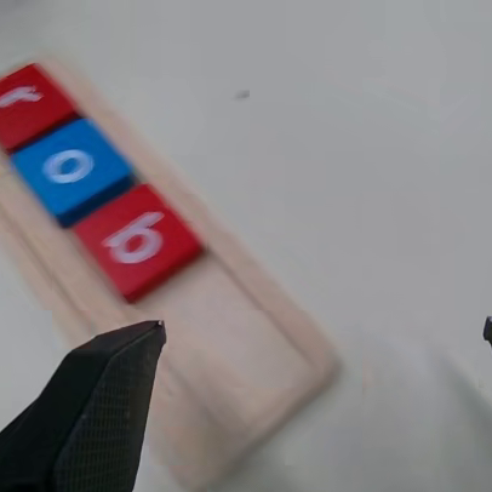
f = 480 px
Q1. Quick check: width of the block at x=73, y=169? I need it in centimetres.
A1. Approx. 3 centimetres

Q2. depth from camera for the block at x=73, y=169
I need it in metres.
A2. Approx. 0.16 metres

